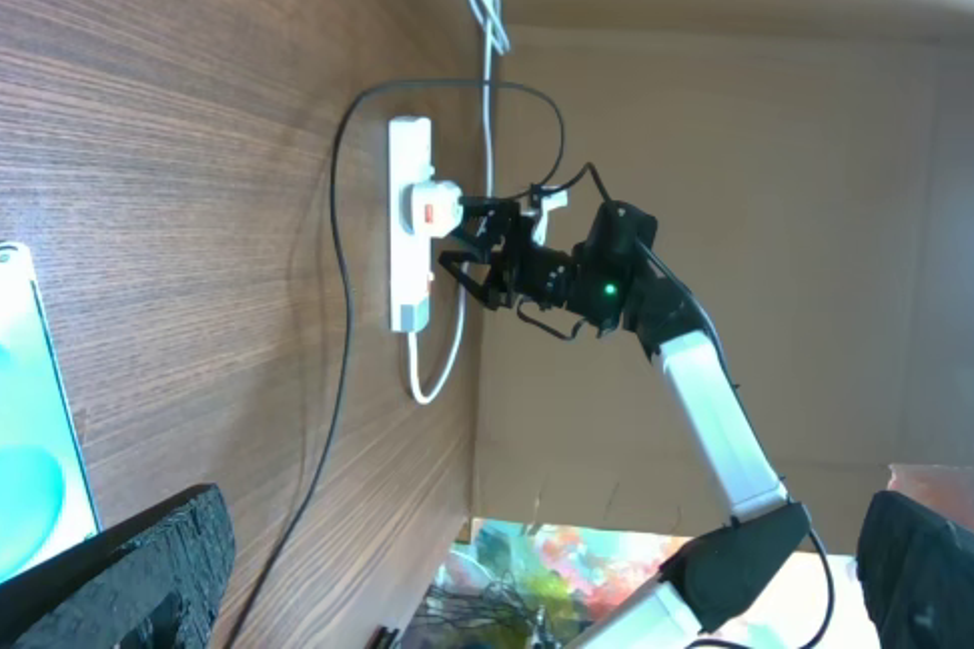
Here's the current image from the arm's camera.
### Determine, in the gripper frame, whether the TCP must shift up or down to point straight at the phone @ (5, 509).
Down.

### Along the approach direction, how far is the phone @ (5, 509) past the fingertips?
0.102 meters.

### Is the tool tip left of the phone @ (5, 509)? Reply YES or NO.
NO.

